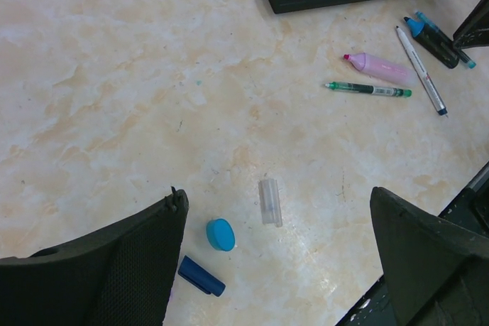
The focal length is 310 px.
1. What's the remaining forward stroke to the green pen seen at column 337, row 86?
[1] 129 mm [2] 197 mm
2
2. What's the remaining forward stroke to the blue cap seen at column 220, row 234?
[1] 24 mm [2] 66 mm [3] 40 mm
1
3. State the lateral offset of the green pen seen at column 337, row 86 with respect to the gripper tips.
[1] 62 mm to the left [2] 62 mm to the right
2
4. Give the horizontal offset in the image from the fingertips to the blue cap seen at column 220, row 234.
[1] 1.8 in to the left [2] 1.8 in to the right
1
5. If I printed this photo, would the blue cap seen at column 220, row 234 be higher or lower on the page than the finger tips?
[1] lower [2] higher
1
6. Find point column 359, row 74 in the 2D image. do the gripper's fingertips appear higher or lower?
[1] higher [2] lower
2
